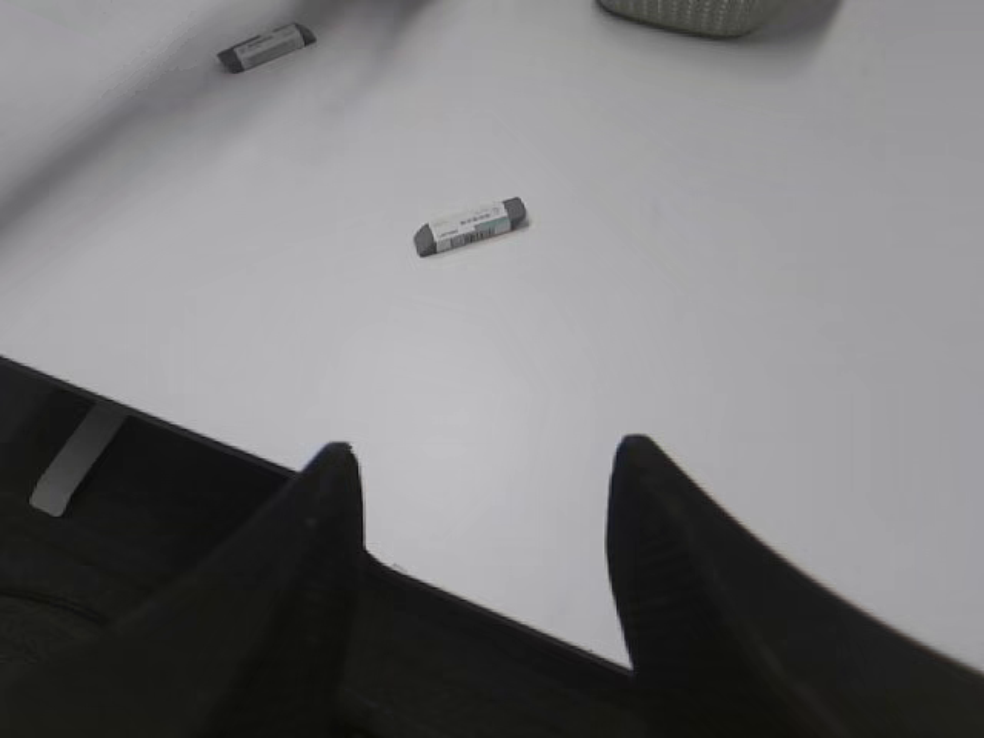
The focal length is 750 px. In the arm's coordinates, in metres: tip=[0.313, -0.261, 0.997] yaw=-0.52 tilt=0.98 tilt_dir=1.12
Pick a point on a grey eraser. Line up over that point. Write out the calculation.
Grey eraser: pixel (425, 242)
Going straight down, the gripper lands at: (536, 683)
Error right in the image ~ -0.049 m
Error up in the image ~ 0.223 m
Image right, in the arm's axes = (cos(yaw), sin(yaw)) = (cos(-0.52), sin(-0.52)) = (0.868, -0.497)
Image up, in the arm's axes = (-sin(yaw), cos(yaw)) = (0.497, 0.868)
Move = error right * image right + error up * image up = -0.049 * (0.868, -0.497) + 0.223 * (0.497, 0.868) = (0.068, 0.218) m
Target = tip + move = (0.313, -0.261) + (0.068, 0.218) = (0.381, -0.043) m
Distance to move = sqrt(0.068**2 + 0.218**2) = 0.228 m
Lined up before moving (within 0.02 m)? 0.228 >= 0.02, so no
